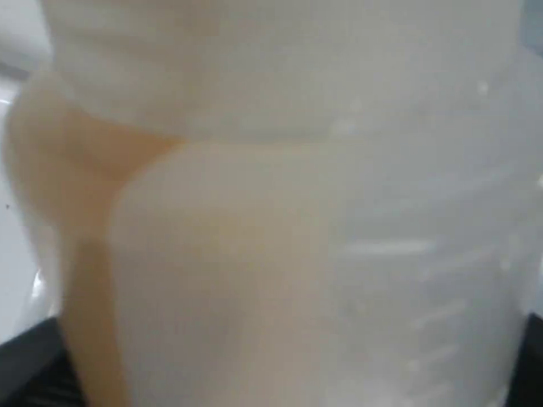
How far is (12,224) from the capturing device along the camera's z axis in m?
0.30

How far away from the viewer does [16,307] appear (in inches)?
12.95

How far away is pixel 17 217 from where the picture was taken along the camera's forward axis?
300 millimetres

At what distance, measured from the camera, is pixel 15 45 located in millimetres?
253

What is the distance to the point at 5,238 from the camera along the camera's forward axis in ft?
0.98

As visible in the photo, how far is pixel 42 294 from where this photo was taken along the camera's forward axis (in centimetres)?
34.4
